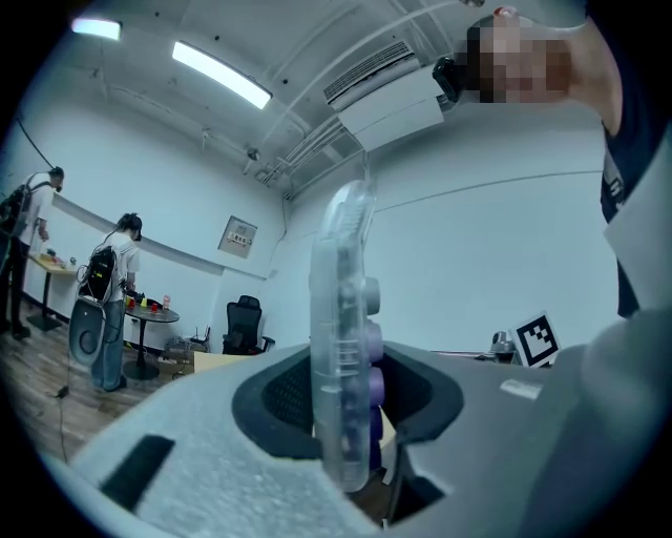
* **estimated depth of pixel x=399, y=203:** 1.31 metres.
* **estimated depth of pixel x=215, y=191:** 1.87 metres.
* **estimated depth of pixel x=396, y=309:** 1.06 metres.
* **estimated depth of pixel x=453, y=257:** 0.91 metres.
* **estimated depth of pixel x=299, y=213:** 2.51 metres.
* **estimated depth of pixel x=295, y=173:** 2.37 metres.
